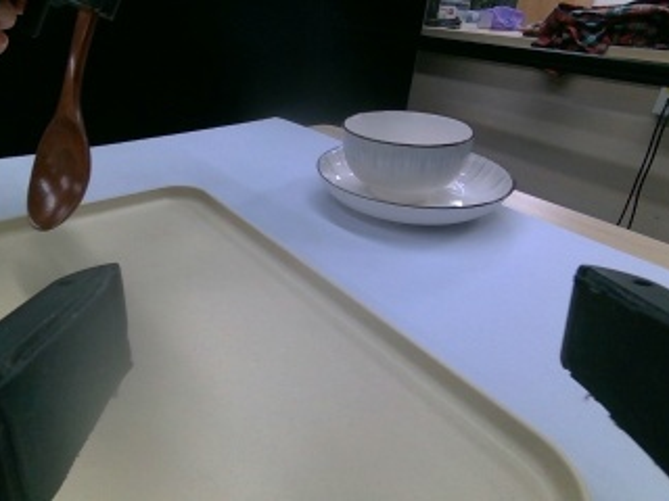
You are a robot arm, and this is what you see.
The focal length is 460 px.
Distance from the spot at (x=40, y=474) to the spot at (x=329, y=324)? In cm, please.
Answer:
21.5 cm or so.
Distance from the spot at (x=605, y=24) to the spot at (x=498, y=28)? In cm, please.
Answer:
73.7 cm or so.
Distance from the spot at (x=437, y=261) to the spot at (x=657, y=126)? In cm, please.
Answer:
129.1 cm or so.
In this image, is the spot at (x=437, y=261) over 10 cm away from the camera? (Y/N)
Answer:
Y.
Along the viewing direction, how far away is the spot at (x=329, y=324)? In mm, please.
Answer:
About 270 mm.
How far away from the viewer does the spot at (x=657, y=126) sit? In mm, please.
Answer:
Roughly 1297 mm.
